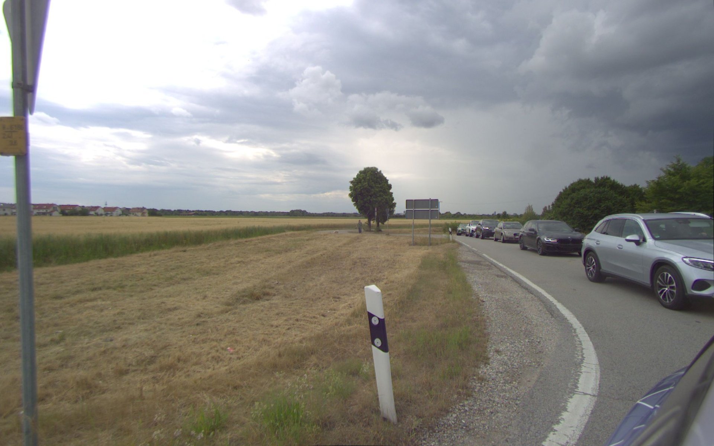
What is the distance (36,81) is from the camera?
2046 millimetres

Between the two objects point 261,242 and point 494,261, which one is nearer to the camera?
point 494,261

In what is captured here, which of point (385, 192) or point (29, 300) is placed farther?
point (385, 192)

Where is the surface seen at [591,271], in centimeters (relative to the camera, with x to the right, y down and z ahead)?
(604, 129, 932)

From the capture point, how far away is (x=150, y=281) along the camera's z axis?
9.40 metres

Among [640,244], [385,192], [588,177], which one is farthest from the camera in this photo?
[588,177]

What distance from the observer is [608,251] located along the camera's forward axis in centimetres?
843

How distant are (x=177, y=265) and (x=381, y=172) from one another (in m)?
39.2

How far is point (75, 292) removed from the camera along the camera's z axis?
7916 mm

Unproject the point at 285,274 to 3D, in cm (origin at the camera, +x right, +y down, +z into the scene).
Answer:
(-190, 152, 1054)

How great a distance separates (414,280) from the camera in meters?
9.07

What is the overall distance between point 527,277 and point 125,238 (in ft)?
54.1

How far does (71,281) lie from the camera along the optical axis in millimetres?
9299

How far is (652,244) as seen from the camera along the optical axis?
6.92 metres

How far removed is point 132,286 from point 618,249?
1081 centimetres

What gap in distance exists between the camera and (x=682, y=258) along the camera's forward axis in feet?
19.7

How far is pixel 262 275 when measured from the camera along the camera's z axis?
407 inches

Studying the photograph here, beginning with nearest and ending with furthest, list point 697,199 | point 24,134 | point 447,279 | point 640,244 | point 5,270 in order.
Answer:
1. point 24,134
2. point 640,244
3. point 447,279
4. point 5,270
5. point 697,199

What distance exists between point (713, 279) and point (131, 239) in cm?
1993

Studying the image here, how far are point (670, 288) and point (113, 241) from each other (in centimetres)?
1889

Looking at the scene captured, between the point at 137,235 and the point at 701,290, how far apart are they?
19937 mm

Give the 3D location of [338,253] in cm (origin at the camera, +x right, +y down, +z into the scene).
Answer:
(-64, 153, 1689)

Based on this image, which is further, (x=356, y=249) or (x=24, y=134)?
(x=356, y=249)
